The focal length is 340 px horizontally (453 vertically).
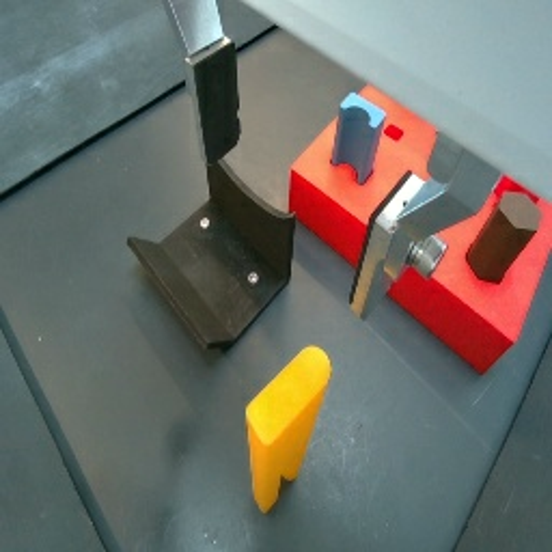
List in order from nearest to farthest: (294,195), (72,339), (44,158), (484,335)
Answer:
(484,335) < (72,339) < (294,195) < (44,158)

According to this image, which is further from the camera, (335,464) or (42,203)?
(42,203)

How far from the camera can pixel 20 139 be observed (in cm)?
39.2

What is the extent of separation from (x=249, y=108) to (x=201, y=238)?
189 millimetres

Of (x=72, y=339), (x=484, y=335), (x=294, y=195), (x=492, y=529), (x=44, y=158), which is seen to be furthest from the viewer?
(x=44, y=158)

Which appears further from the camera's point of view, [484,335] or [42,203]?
[42,203]

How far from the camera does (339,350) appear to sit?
1.027ft

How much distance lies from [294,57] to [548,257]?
1.304ft

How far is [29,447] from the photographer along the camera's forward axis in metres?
0.25

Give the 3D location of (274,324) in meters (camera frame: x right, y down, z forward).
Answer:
(0.005, 0.035, 0.324)

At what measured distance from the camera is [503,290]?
285 millimetres

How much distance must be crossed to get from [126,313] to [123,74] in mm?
266

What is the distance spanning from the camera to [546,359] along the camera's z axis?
0.982 feet

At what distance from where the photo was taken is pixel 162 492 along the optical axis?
0.26 meters

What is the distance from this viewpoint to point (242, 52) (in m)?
0.54

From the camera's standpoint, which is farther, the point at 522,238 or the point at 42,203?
the point at 42,203

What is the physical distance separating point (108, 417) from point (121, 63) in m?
0.35

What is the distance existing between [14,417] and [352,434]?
269 mm

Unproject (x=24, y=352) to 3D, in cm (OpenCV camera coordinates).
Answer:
(-22.5, 5.3, 30.7)

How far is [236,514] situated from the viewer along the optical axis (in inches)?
9.98

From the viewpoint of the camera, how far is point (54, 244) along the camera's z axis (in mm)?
362

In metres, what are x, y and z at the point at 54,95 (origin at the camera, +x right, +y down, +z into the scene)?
(-0.263, -0.166, 0.408)

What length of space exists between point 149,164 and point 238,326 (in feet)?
0.69
